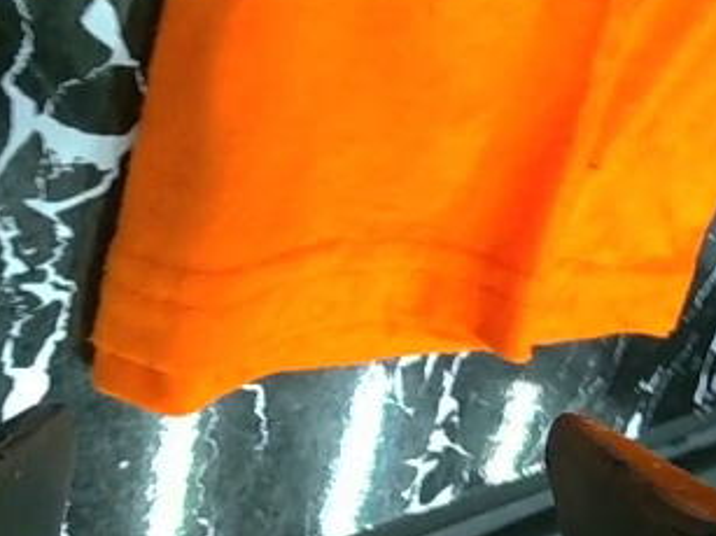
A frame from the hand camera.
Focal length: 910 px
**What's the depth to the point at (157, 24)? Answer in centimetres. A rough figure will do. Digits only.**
15

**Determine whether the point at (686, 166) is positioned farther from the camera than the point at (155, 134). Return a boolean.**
true

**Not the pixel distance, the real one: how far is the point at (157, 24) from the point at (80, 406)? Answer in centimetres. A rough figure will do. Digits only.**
8

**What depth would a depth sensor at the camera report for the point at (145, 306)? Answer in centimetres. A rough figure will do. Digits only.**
17

